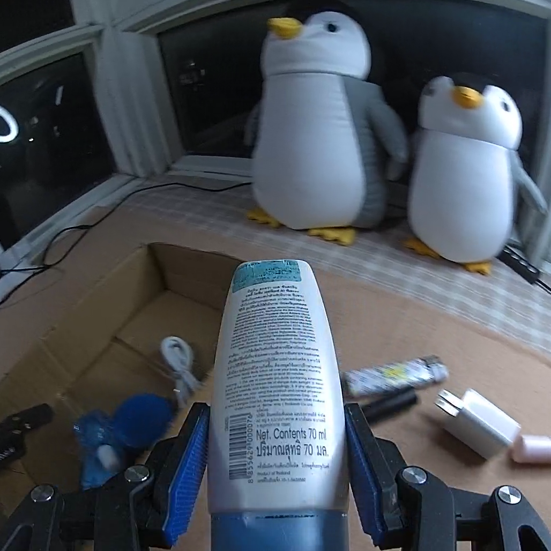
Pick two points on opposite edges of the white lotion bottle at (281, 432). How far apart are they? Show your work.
Actual size ≈ 4.3 cm
Edge pixels: (209, 435), (344, 431)
Size in pixels = √((344 - 209)² + (435 - 431)²) = 135 px
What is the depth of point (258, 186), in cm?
40.0
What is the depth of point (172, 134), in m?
0.588
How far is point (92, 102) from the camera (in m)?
0.490
